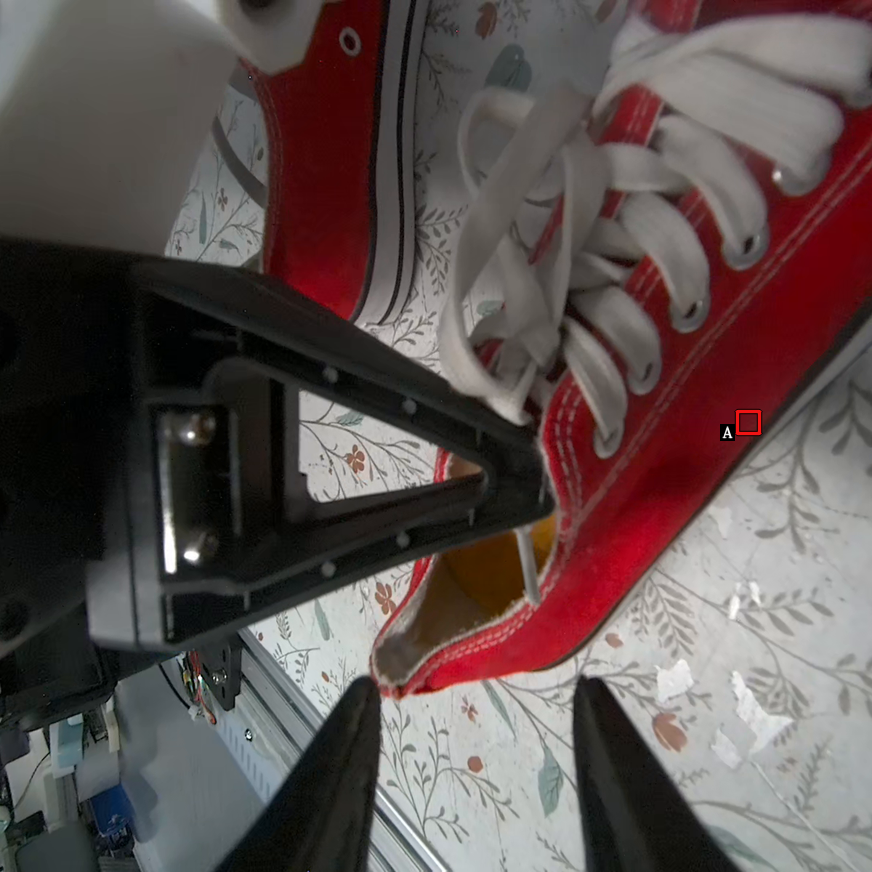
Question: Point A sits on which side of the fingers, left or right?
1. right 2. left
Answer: 1

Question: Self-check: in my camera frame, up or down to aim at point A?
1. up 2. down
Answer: 1

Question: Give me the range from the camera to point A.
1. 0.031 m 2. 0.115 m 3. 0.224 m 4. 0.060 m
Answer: 2

